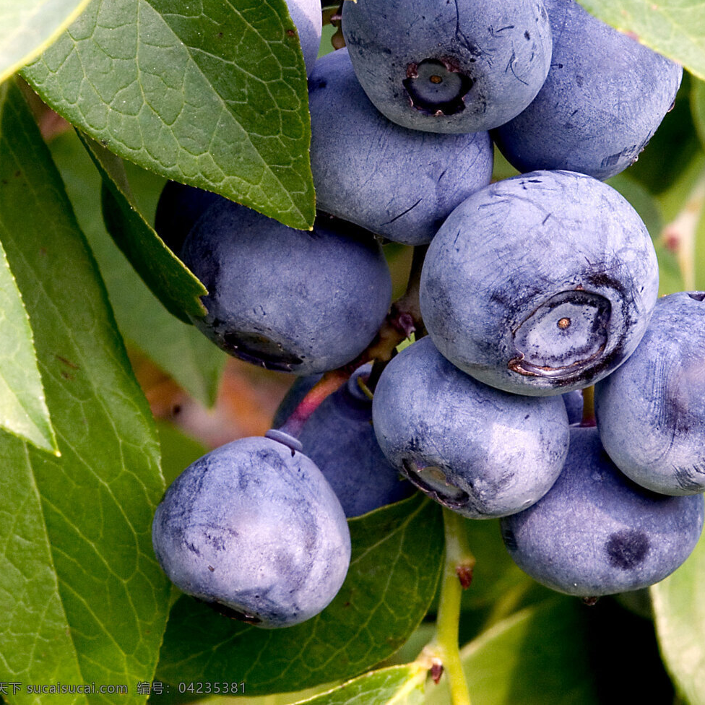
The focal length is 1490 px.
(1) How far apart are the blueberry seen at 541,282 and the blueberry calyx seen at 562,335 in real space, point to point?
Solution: 0.2 in.
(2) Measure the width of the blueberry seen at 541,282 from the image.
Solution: 0.7 in.
